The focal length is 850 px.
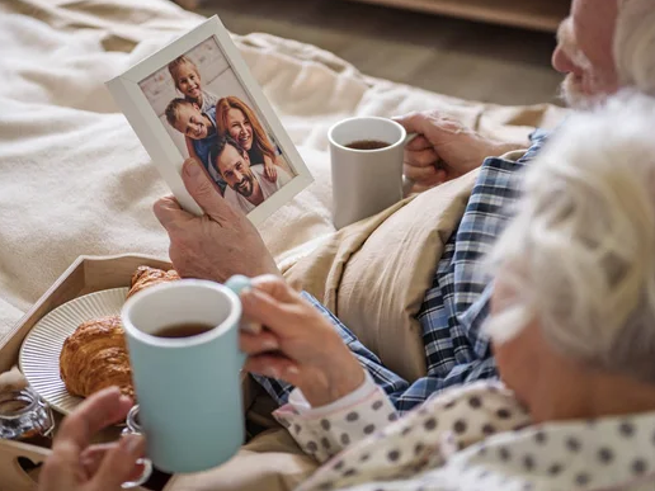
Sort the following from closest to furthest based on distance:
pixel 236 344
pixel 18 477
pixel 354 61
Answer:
pixel 236 344, pixel 18 477, pixel 354 61

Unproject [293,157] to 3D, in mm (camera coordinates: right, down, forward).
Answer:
(-50, -129, 1262)

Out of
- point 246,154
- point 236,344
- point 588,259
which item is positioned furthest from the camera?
point 246,154

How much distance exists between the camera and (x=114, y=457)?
0.76m

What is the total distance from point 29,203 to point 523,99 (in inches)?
58.4

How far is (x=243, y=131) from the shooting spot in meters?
1.20

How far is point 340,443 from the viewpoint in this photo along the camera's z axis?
2.92 ft

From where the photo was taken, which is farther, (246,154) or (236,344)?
(246,154)

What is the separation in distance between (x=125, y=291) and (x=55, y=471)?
468mm

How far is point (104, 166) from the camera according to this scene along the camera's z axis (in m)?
1.55

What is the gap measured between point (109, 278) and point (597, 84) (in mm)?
717

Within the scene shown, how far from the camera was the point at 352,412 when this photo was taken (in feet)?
2.86

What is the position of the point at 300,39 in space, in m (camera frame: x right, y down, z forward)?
(-0.09, -0.65, 2.70)

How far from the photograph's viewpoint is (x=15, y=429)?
3.22ft

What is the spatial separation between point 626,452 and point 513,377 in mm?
115

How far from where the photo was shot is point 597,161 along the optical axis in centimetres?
61

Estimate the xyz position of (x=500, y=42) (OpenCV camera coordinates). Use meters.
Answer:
(0.57, -0.66, 2.78)

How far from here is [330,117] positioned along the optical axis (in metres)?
1.85

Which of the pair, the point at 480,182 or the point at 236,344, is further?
the point at 480,182

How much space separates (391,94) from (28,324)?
1.03 meters

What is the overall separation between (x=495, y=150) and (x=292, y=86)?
614 millimetres

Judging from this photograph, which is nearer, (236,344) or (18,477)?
(236,344)

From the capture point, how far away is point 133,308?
0.74 meters
